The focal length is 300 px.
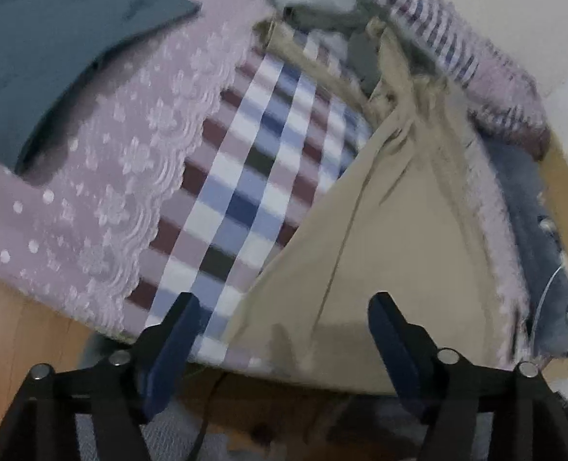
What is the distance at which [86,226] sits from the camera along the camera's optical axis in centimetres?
15.4

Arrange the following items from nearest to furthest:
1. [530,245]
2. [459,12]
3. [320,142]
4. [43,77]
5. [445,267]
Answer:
1. [43,77]
2. [320,142]
3. [445,267]
4. [530,245]
5. [459,12]

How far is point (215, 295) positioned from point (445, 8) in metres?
1.198

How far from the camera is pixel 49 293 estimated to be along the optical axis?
0.433 ft

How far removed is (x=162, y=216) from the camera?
18.5 cm

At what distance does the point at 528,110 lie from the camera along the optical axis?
876 millimetres

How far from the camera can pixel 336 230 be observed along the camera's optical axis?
261 mm

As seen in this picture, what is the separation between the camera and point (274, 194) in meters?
0.236

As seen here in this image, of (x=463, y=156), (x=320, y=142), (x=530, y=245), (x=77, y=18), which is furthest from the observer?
(x=530, y=245)

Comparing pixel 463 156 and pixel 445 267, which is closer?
pixel 445 267

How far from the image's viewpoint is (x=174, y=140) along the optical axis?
195 mm

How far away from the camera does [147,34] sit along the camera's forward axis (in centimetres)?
19.8

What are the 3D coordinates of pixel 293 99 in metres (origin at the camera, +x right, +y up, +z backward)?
(0.010, 0.135, -0.287)

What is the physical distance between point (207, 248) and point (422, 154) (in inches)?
17.04

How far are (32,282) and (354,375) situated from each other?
0.259 m

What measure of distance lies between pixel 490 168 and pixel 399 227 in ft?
3.250

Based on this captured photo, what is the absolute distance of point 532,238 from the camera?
0.787m

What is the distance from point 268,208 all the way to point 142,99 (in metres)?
0.128

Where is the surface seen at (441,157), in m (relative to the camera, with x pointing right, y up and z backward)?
(0.318, 0.145, -0.531)

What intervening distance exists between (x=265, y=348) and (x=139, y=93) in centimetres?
21.0

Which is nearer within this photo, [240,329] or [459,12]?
[240,329]

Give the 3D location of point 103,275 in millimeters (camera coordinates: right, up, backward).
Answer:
(-110, -29, -157)

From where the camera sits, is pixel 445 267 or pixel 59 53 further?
pixel 445 267
